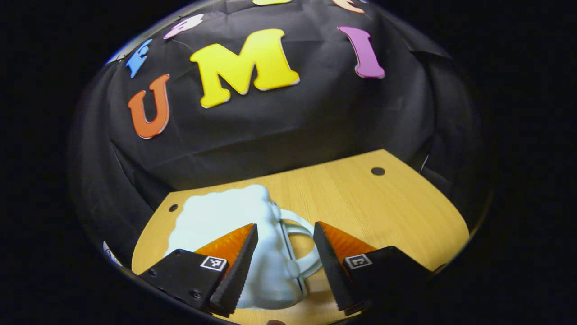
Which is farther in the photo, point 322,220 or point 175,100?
point 175,100

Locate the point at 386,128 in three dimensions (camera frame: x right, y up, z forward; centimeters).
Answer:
(42.3, 17.6, 49.4)

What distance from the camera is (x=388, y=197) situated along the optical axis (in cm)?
30.9

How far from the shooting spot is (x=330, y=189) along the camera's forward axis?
40.1 cm

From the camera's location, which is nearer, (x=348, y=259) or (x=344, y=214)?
(x=348, y=259)

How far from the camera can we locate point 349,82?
1.270ft

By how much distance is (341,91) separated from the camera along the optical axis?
40.4cm

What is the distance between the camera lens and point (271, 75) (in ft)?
1.206

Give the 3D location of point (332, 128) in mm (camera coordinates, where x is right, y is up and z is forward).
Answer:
(157, 147, 477)

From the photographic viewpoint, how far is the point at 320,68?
360 mm

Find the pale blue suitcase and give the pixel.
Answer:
(225,220)

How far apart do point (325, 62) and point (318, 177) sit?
0.445 m

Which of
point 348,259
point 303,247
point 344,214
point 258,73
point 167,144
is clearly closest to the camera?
point 348,259

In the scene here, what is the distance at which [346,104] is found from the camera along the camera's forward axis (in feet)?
1.416

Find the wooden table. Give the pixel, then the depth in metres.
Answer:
(383, 212), 0.274 metres

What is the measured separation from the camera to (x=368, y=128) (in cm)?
48.8

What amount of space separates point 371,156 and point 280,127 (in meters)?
0.378

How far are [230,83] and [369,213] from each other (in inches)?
22.78

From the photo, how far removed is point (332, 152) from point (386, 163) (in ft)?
0.712
